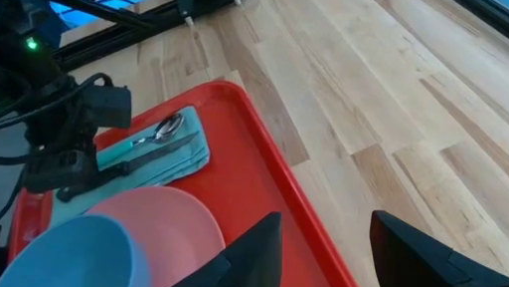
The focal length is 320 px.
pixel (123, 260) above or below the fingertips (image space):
below
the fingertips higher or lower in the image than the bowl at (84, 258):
higher
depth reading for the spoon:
470 millimetres
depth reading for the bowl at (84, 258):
347 millimetres
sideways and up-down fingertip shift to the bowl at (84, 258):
240 millimetres left, 157 millimetres down
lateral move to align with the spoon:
200 millimetres left
